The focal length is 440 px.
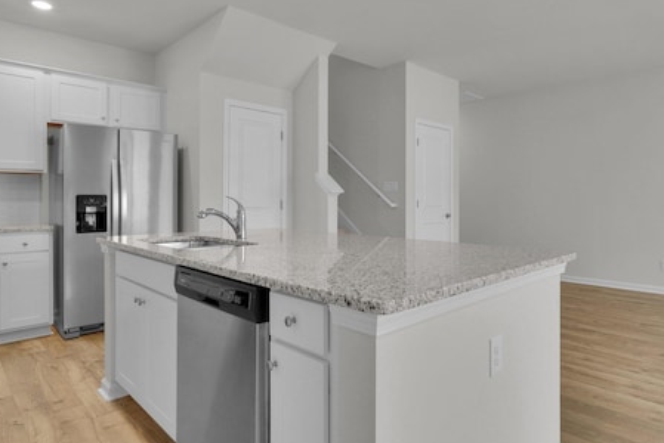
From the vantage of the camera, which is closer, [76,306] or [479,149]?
[76,306]

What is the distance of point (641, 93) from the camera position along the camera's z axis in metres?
4.87

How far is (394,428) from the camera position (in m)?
1.03

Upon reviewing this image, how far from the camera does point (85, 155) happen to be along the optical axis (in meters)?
3.60

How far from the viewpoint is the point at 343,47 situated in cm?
427

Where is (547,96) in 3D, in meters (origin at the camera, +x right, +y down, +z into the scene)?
(2.92, -1.69, 5.70)

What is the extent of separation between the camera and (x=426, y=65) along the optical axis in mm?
4822

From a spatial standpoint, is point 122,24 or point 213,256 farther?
point 122,24

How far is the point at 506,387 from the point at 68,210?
3436mm

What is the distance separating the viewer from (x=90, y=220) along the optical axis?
3.66m

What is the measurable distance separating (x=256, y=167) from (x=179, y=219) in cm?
85

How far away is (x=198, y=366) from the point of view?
1.61 m

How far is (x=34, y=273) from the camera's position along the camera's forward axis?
3581mm

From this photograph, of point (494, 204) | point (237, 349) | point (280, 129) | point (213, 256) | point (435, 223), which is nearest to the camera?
point (237, 349)

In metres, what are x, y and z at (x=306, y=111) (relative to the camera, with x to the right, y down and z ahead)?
(-0.24, -1.11, 4.37)

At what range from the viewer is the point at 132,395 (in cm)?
226

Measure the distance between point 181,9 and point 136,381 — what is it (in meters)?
2.76

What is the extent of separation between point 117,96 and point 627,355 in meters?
4.65

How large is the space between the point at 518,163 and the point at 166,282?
548 centimetres

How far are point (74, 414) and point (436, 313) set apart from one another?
2101 millimetres

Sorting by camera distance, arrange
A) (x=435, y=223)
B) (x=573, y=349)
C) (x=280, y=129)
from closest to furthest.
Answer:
1. (x=573, y=349)
2. (x=280, y=129)
3. (x=435, y=223)

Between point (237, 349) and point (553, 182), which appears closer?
point (237, 349)

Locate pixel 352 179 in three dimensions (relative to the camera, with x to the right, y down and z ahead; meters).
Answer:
(0.27, -0.53, 5.42)
